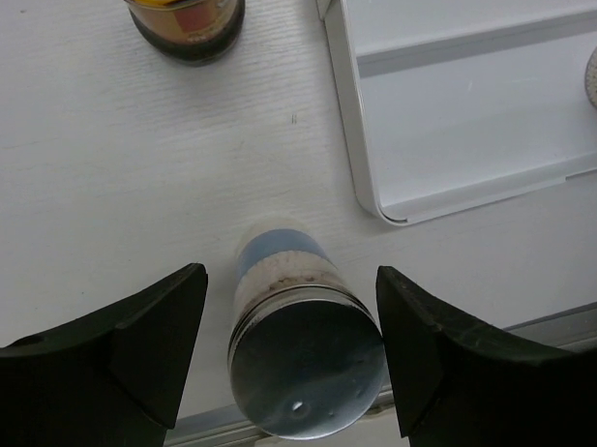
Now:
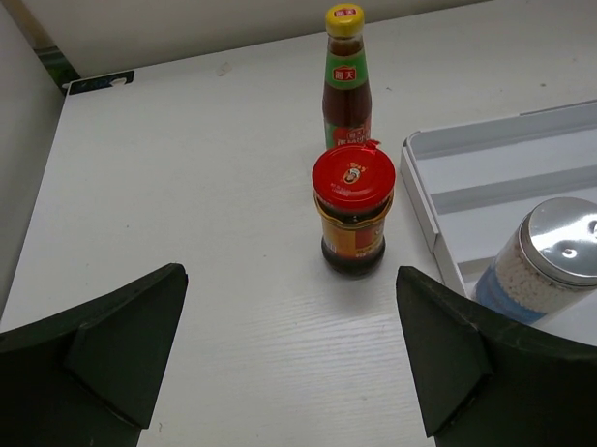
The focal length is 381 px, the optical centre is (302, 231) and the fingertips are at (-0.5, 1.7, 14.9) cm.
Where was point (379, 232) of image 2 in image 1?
[226, 1]
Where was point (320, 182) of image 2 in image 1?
out of view
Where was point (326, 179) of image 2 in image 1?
out of view
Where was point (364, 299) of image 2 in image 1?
[211, 100]
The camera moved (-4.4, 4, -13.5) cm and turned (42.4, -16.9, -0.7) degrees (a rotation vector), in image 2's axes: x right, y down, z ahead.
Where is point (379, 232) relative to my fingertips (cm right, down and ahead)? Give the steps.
Same point in image 1: (226, 1)
Lens distortion: small
Without the rotation = (226, 1) rotated by (-42.4, 16.9, 0.7) degrees = (348, 309)
Shift in y = 309 − 232 = 77 px
Pixels from centre = 309 − 231 = 78 px
Depth = (focal length × move down − pixels from centre × move ahead) ÷ shift = (381 × 4 − 78 × (-13.5)) ÷ 77 = (1524 − (-1053)) ÷ 77 = 2577 ÷ 77 = 33.5 cm
Right of the camera = (x − centre x) × depth ÷ focal length = (379 − 302) × 33.5 ÷ 381 = 6.8 cm
Down from the camera = (y − centre y) × depth ÷ focal length = (232 − 231) × 33.5 ÷ 381 = 0.1 cm
Offset = (right, down, depth) − fingertips = (6.8, 0.1, 33.5) − (-0.5, 1.7, 14.9) = (7.3, -1.6, 18.6) cm
Is that point where the fingertips would close? no
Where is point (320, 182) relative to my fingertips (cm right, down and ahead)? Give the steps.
Same point in image 1: out of view, so can't triangulate
Estimated depth ≈ 29.8 cm
Right of the camera = (x − centre x) × depth ÷ focal length = (320 − 302) × 29.8 ÷ 381 = 1.4 cm
Down from the camera = (y − centre y) × depth ÷ focal length = (182 − 231) × 29.8 ÷ 381 = -3.8 cm
Offset = (right, down, depth) − fingertips = (1.4, -3.8, 29.8) − (-0.5, 1.7, 14.9) = (1.9, -5.5, 14.9) cm
Is that point where the fingertips would close? no
